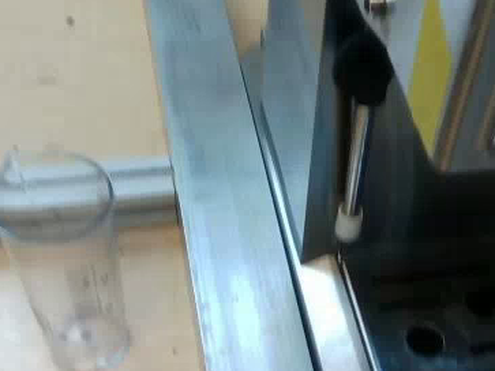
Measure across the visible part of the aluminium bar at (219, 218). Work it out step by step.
Actual span ≈ 4.9 cm
Edge pixels: (183, 224), (274, 210)
Span in the image = √((274 − 183)² + (224 − 210)²) = 92 px
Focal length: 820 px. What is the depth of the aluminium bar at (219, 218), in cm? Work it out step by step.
Depth = focal length × actual span / span in the image = 820 × 4.9 / 92 = 43.7 cm
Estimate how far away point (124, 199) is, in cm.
47.3
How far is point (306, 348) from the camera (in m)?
0.40
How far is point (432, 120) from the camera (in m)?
0.23
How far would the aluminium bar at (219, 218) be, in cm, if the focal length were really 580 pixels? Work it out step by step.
Depth = focal length × actual span / span in the image = 580 × 4.9 / 92 = 30.9 cm
